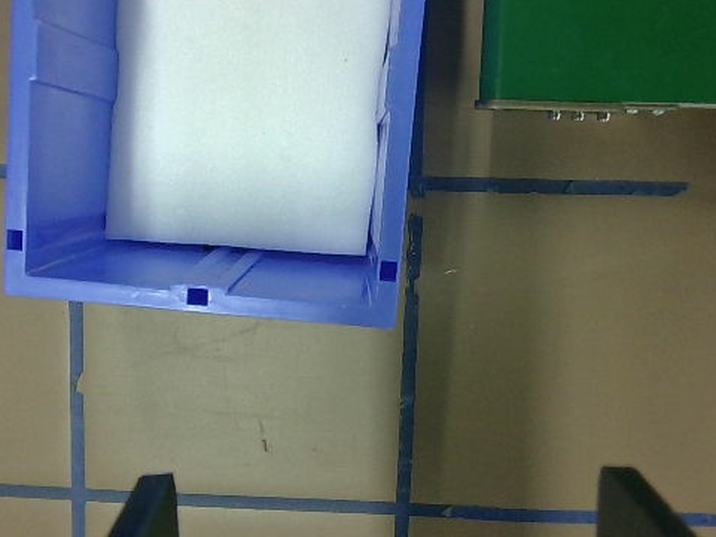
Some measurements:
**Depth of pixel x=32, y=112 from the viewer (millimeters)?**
338 millimeters

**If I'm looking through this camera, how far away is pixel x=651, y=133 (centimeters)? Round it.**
46 centimeters

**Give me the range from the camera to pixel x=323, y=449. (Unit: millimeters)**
500 millimeters

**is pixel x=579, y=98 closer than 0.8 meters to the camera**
yes

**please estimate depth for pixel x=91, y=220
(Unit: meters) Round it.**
0.42 meters

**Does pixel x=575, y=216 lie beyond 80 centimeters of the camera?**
no

